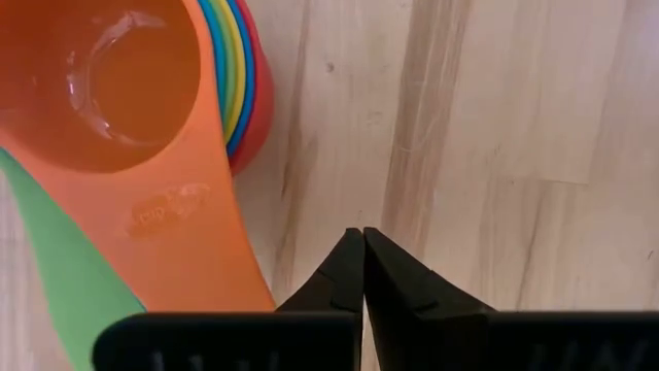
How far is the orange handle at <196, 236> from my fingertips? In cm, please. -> 5.2 centimetres
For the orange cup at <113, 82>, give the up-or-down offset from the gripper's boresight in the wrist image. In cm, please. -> Up 5.1 centimetres
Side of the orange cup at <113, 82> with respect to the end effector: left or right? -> Left
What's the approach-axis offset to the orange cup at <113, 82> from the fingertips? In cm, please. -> 1.2 centimetres
